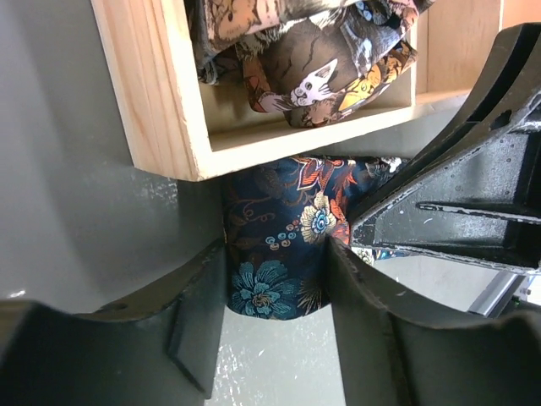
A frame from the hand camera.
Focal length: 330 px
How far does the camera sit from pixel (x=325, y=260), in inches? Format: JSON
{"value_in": 5.6}
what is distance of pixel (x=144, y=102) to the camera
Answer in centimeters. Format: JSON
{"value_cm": 9.8}
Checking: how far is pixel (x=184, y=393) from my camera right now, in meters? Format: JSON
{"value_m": 0.082}
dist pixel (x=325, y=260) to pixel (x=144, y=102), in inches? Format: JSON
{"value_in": 3.6}
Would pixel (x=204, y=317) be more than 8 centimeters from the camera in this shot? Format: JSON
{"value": true}
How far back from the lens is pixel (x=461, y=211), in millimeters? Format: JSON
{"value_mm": 143}
